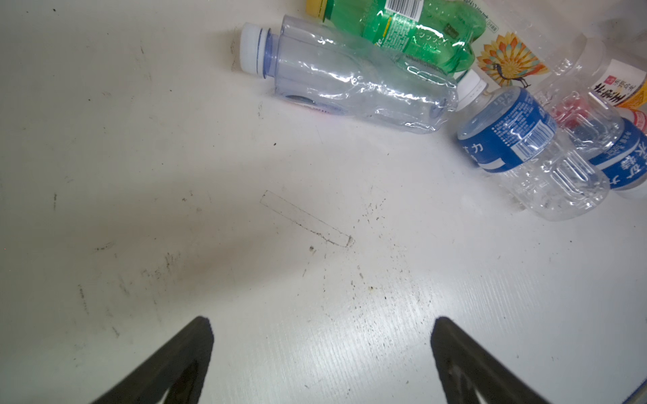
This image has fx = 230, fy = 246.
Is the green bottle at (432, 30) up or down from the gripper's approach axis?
Shift up.
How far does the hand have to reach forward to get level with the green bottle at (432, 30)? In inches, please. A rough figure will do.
Close to 7 in.
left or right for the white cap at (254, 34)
Hmm, left.
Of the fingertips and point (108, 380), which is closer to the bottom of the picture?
Point (108, 380) is closer to the bottom edge than the fingertips.
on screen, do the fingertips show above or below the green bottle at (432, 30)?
In the picture, the fingertips are below the green bottle at (432, 30).
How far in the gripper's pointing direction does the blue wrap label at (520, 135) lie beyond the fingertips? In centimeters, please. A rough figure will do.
13 cm along the approach axis.
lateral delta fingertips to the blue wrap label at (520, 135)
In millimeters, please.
About 171 mm to the right.
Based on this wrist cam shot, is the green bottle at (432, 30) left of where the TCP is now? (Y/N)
N
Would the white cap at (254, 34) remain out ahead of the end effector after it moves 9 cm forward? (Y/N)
Y
